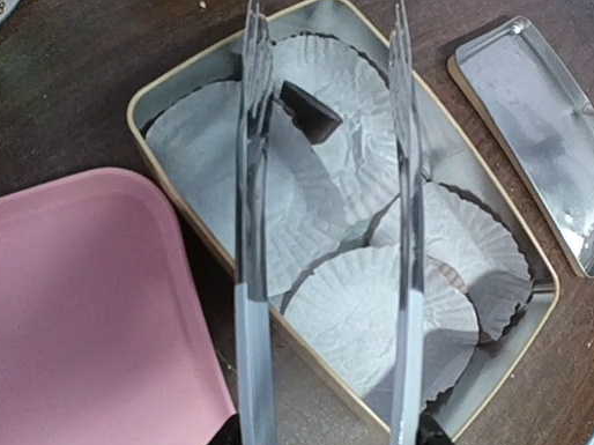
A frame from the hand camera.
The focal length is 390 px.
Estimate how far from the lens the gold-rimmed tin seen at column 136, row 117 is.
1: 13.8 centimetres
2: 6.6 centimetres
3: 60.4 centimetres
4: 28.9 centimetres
1
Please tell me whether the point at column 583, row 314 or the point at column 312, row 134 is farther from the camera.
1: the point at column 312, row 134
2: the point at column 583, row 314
2
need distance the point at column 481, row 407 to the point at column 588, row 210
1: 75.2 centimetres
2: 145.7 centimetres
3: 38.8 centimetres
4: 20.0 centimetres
4
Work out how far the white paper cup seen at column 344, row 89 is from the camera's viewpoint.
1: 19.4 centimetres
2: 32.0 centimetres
1
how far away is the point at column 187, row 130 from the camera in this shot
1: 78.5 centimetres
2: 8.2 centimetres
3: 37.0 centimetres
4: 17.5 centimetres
4
